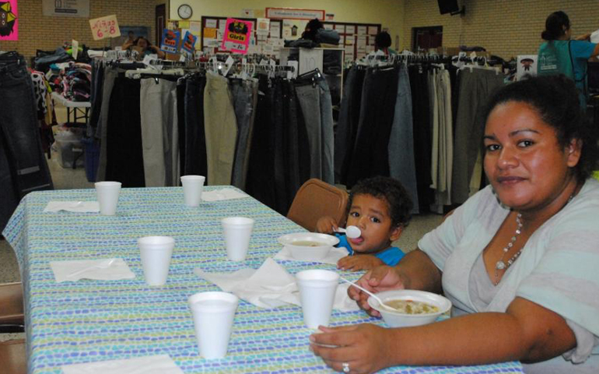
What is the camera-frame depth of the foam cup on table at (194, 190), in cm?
258.2
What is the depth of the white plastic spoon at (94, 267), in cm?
175.6
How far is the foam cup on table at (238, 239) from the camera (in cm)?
184.9
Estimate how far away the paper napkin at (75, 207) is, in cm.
249.2
